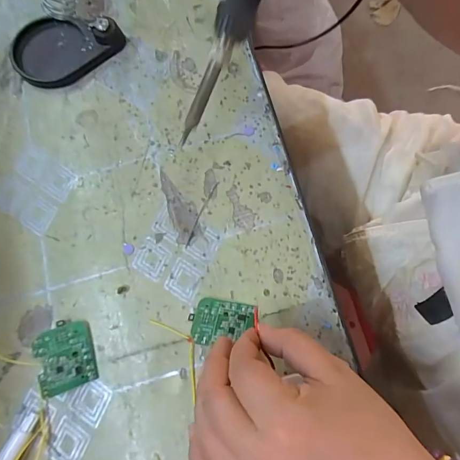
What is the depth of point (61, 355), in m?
0.242
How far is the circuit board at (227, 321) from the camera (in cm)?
24.8
